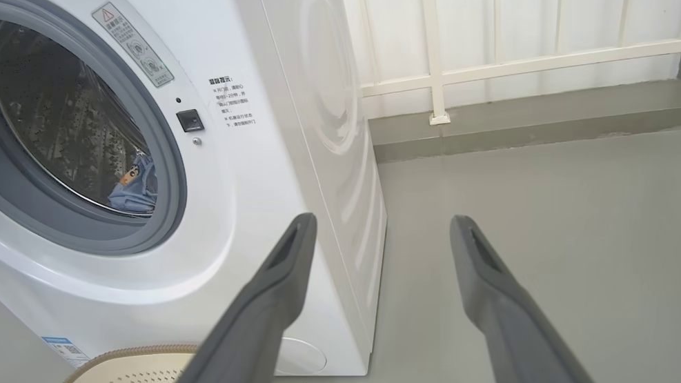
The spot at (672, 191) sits 67.8 centimetres from the camera.
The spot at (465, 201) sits 85.1 centimetres from the camera.
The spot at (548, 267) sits 61.2 centimetres from the camera.
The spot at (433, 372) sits 51.6 centimetres from the camera.
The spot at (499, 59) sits 97.6 centimetres from the camera.
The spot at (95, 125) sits 58.9 centimetres from the camera.
